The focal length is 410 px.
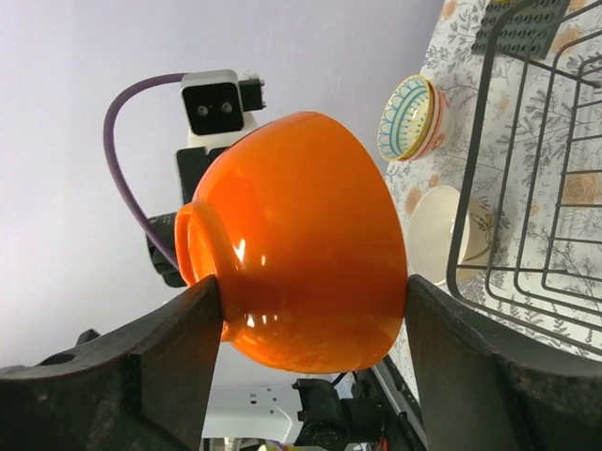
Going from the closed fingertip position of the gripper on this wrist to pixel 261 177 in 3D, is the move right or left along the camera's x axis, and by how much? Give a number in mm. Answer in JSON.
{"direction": "left", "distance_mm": 18}

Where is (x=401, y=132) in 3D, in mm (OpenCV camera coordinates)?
(151, -139, 606)

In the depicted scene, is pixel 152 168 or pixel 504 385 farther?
pixel 152 168

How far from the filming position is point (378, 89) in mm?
722

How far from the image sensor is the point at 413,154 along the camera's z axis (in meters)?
0.538

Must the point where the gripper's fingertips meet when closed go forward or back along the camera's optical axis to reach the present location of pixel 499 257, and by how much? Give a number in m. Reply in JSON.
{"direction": "forward", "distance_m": 0.297}

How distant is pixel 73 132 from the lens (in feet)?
2.124

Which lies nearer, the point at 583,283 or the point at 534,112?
the point at 583,283

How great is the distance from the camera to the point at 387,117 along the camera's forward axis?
2.005 ft

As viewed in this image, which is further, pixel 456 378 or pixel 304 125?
pixel 304 125

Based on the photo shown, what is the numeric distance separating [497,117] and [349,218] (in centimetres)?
44.1

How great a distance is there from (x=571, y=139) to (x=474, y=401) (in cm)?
39.9

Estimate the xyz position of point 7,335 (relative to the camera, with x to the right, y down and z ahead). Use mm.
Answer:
(-530, 200, 748)

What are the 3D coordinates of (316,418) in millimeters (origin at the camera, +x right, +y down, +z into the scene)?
(21, 255, 532)

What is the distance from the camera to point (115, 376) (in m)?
0.067

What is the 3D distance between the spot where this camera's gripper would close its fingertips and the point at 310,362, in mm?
29

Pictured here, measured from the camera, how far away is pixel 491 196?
47.3cm

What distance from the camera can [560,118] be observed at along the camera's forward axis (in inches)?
15.70

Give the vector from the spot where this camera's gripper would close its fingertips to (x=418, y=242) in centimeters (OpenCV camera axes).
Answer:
(15.6, 0.4, 40.4)

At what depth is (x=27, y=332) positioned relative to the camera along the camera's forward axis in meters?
0.754

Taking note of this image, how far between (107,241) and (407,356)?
53.9 centimetres

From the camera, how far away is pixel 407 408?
56.9cm

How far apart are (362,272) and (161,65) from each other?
62.1 centimetres

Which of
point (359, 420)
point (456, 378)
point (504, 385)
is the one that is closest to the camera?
point (504, 385)

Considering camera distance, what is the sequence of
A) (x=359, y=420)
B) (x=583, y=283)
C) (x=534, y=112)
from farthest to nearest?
(x=359, y=420) → (x=534, y=112) → (x=583, y=283)

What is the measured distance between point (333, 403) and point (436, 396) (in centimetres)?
50.5

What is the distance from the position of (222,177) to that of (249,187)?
16 mm
